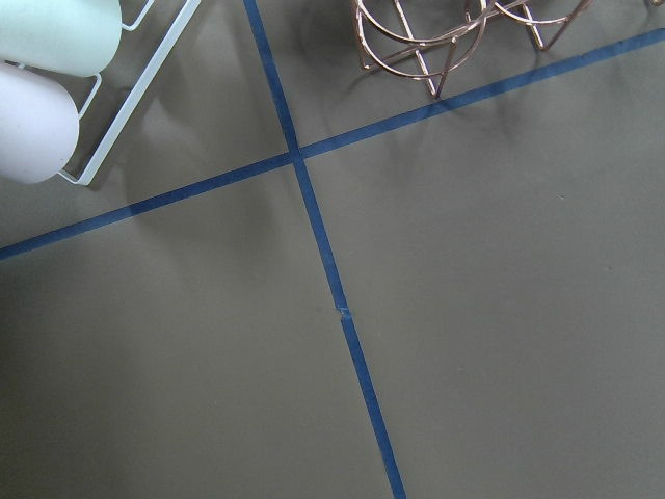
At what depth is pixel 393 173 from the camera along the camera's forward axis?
1.273ft

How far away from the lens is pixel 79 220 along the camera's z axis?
1.377ft

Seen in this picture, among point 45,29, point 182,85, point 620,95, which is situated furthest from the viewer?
point 182,85

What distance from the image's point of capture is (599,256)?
371mm

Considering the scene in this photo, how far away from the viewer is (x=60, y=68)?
0.31 metres

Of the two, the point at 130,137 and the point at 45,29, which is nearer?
the point at 45,29

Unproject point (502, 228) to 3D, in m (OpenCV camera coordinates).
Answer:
(0.133, -0.019, 0.379)

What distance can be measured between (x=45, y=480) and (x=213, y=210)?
28.6 cm

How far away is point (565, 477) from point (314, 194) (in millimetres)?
299

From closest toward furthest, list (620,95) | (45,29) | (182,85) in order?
(45,29), (620,95), (182,85)

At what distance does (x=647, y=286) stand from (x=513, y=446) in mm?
161

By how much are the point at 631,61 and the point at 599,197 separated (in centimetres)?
10.5

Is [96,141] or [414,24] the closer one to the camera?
[414,24]

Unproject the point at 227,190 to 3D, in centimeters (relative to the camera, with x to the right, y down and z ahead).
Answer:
(-8.9, -5.2, 40.4)

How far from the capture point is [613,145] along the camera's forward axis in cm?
36.8

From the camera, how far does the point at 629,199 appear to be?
0.37 metres

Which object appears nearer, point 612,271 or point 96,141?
point 612,271

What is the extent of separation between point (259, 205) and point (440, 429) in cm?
23.4

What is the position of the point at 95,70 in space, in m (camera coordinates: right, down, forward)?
(-0.160, -0.123, 0.325)

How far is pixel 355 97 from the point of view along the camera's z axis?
390 millimetres

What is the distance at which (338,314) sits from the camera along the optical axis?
1.297 feet

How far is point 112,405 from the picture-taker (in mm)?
419

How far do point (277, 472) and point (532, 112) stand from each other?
0.35 metres
